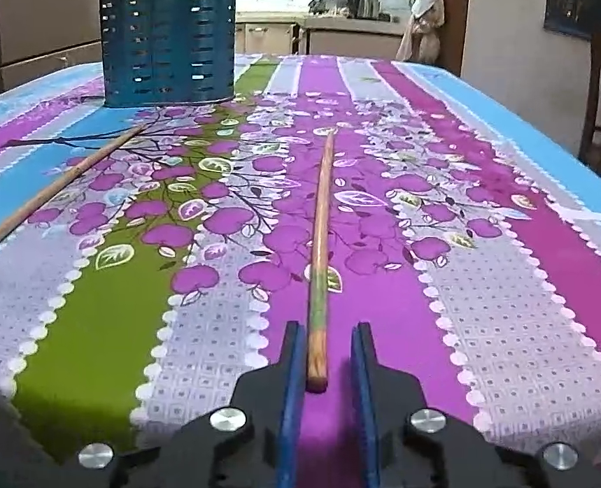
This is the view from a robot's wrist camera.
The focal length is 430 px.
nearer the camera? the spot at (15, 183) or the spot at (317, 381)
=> spot at (317, 381)
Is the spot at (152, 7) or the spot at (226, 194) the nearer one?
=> spot at (226, 194)
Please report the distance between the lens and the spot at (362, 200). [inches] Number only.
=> 9.0
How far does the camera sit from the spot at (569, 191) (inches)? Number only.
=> 10.1
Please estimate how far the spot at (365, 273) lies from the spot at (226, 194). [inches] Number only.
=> 3.8
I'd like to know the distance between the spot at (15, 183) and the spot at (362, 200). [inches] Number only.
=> 9.0
